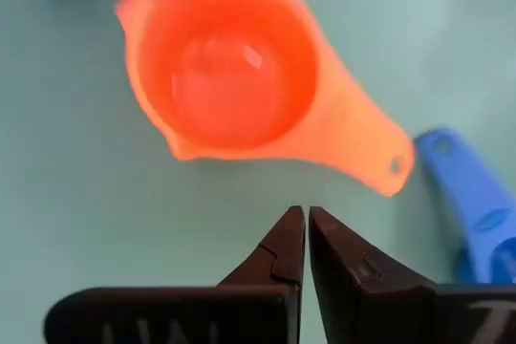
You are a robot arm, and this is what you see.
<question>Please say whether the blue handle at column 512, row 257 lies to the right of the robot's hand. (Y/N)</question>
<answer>Y</answer>
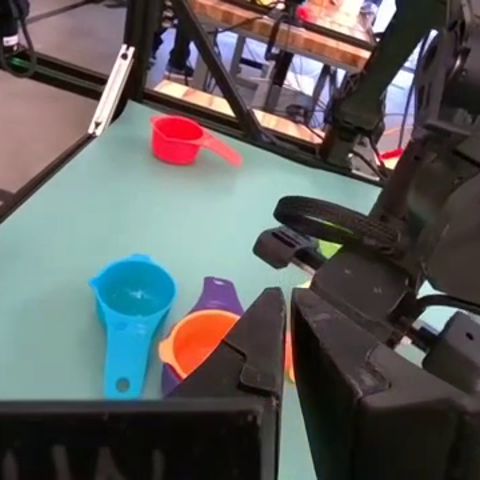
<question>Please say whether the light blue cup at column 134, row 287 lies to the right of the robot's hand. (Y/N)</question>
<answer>N</answer>
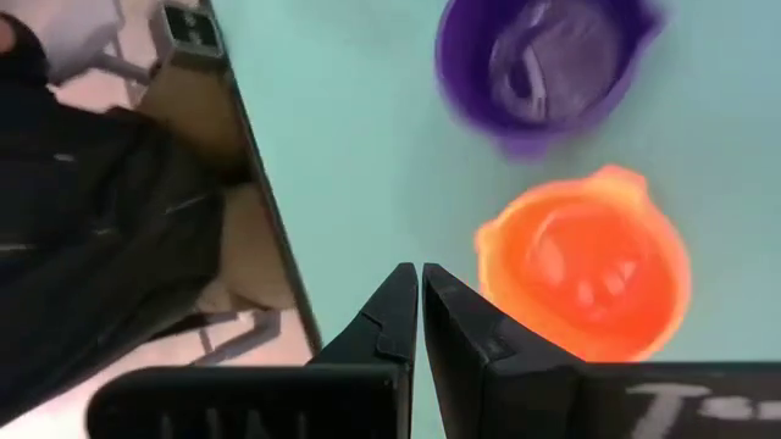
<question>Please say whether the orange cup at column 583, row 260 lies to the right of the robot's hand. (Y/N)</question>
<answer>Y</answer>
